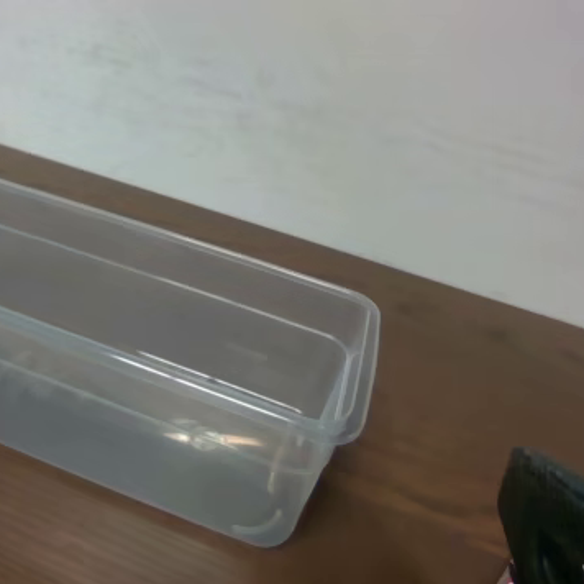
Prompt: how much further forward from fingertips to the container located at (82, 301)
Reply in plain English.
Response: Along where the gripper points, the separation between its tips and the container located at (82, 301) is 27 cm.

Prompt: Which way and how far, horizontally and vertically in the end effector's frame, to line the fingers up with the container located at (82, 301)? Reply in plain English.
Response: To line the gripper up with the container located at (82, 301) in its own frame, it should move 11 cm to the left and 9 cm down.

